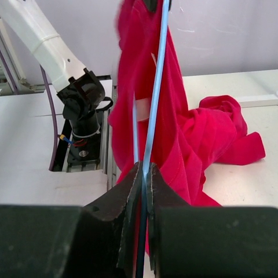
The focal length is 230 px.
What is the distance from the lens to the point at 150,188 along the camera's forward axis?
9.8 cm

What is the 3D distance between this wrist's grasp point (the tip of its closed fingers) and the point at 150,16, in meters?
0.135

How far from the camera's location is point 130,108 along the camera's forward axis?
0.200 meters

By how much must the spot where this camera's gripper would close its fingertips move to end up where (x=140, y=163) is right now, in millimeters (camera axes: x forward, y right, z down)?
(-9, -4, -4)

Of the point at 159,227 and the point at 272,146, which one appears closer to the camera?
the point at 159,227

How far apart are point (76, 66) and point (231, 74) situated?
0.554 meters

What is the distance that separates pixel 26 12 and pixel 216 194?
467 millimetres

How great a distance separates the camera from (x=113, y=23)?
0.703 meters

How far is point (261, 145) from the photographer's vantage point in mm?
441

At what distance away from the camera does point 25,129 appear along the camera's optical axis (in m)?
0.615

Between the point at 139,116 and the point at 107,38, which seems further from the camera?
the point at 107,38

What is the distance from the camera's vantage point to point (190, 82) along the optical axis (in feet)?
2.468

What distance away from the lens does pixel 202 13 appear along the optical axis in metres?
0.696

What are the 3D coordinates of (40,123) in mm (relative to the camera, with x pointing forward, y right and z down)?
(634, -266, -43)

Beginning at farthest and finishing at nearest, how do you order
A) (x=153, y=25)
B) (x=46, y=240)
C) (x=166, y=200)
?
(x=153, y=25) → (x=166, y=200) → (x=46, y=240)

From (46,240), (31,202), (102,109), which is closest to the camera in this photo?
(46,240)

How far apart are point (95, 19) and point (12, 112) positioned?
371mm

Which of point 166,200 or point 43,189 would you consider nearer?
point 166,200

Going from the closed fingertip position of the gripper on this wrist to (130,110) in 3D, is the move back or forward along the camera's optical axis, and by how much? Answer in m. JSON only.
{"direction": "forward", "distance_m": 0.051}

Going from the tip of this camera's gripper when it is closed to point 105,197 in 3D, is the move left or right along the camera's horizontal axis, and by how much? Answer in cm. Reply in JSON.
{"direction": "left", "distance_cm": 1.8}

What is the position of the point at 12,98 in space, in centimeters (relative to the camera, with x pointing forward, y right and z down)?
(75.3, -40.3, -13.0)

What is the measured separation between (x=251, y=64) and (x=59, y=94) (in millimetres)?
691

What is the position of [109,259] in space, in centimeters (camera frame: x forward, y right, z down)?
(5.3, -0.7, 2.8)

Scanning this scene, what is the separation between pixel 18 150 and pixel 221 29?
27.48 inches

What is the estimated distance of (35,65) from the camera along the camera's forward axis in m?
0.756

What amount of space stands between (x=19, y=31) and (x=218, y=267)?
1.659 feet

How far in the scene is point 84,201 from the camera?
0.416 meters
